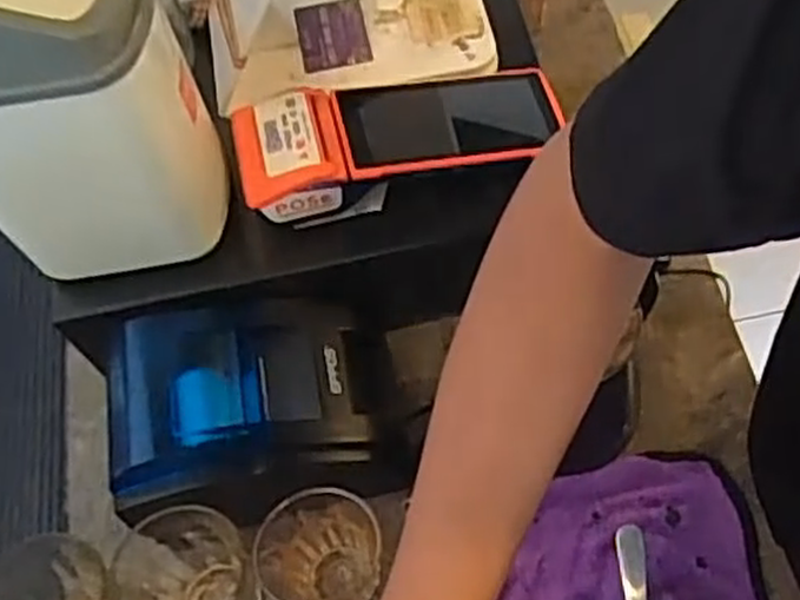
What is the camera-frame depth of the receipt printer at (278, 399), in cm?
59.9
